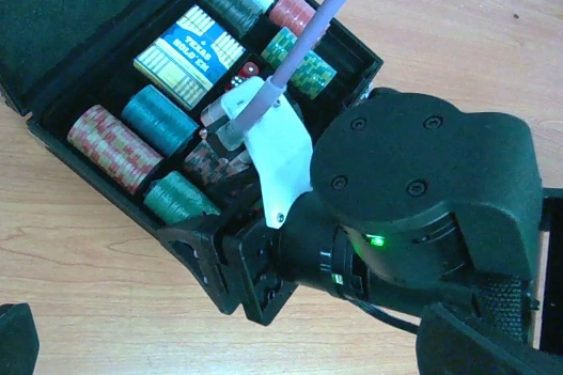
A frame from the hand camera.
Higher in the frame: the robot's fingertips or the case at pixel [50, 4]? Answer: the case at pixel [50, 4]
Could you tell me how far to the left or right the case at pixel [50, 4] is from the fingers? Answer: left by 12.3 centimeters
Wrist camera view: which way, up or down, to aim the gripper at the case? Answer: up
